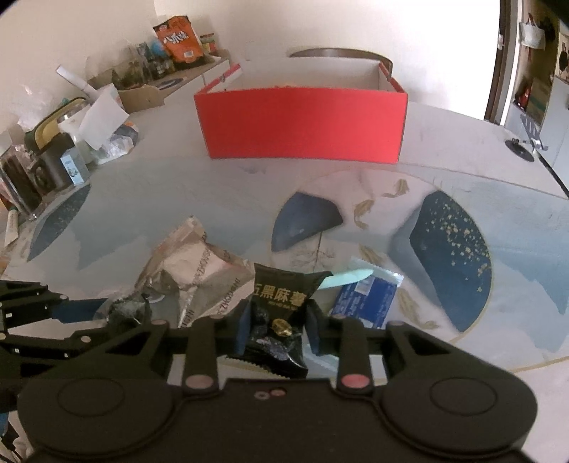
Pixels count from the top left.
Seen from the camera, the spot at pixel (x=97, y=116) lies at a depth of 395 mm.
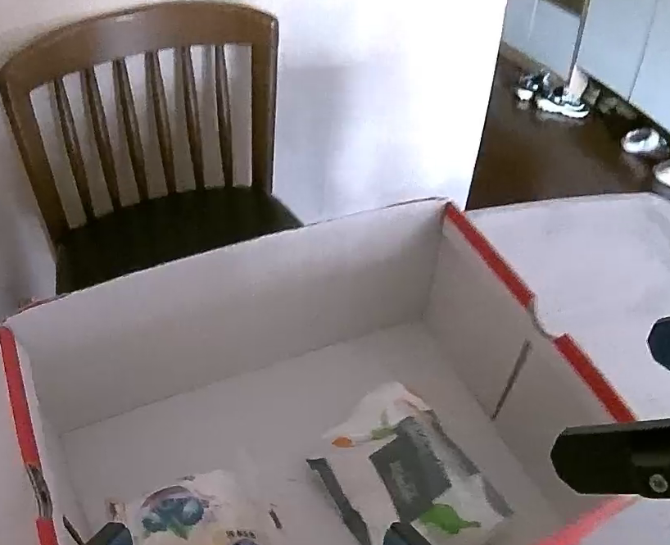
Seen from the camera, the spot at pixel (x=614, y=473) lies at a depth of 135 mm.
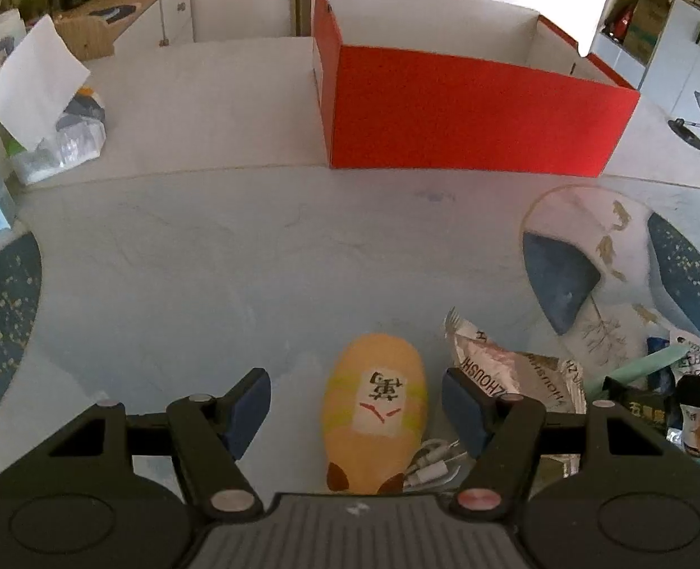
Seen from the camera, the spot at pixel (x=120, y=517) lies at a depth of 51 mm.
